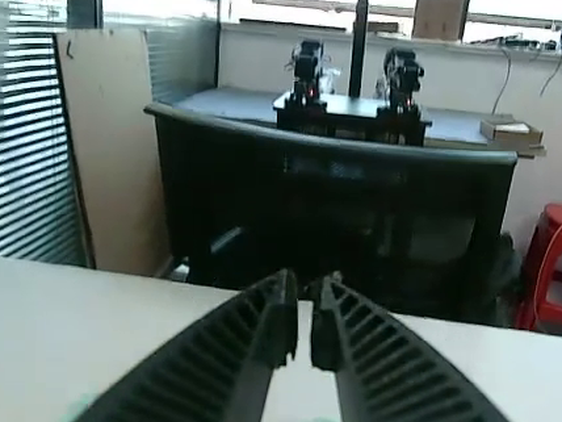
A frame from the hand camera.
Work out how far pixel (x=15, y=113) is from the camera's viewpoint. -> 1.22 m
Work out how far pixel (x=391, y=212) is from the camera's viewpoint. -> 0.72 m
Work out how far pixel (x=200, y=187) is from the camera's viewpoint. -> 0.79 m
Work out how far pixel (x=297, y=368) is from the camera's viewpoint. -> 0.55 m
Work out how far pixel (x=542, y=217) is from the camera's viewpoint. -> 2.03 m
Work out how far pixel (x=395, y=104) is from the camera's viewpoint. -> 1.34 m
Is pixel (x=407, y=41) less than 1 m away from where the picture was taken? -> no
